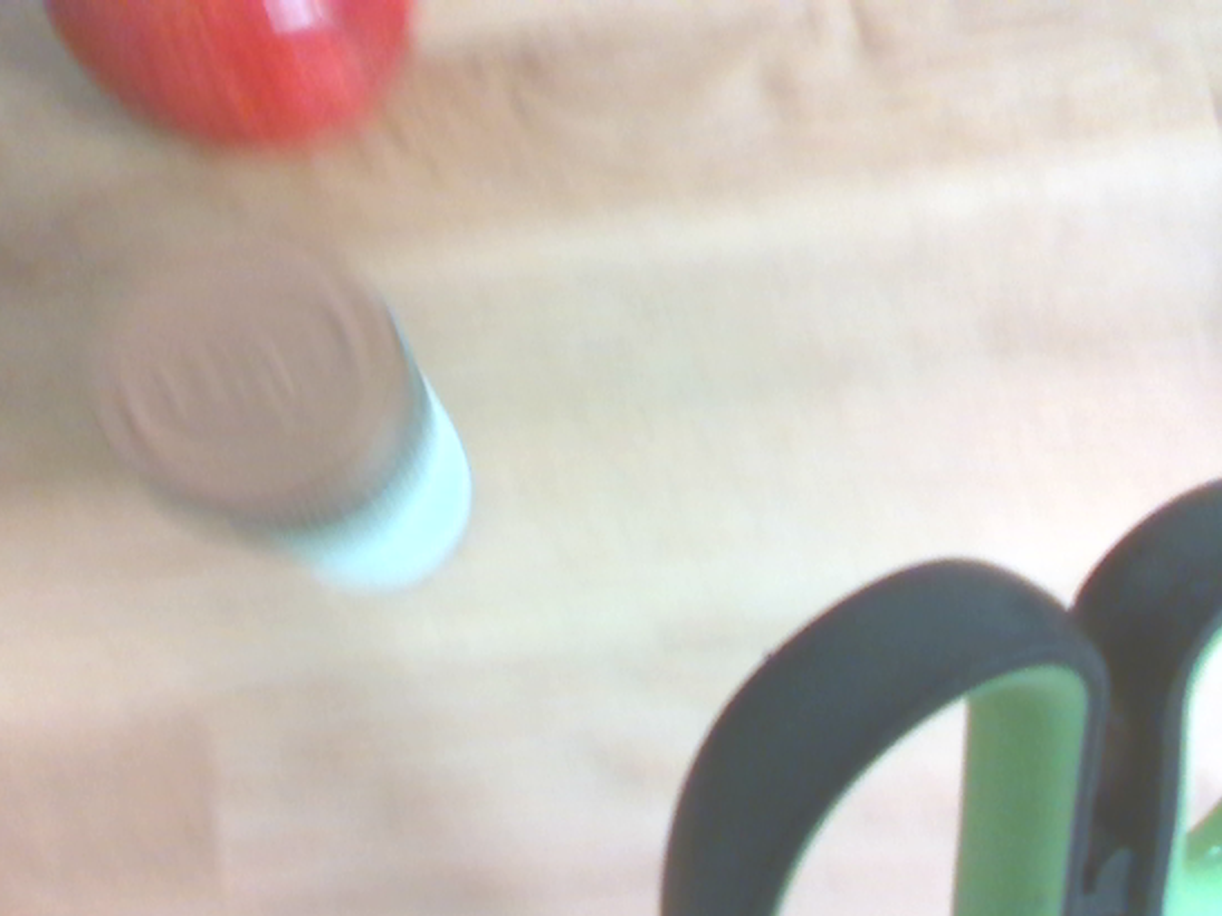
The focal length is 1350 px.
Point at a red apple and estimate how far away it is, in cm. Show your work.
Location: (240, 72)
Edge pixels: (92, 71), (394, 71)
Size in the image = 394 - 92 = 302 px
True size: about 6.5 cm
Distance = focal length * true size / size in the image = 1350 * 6.5 / 302 = 29.1 cm
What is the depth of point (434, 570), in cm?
30.7
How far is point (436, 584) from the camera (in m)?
0.309
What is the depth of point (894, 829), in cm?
29.9
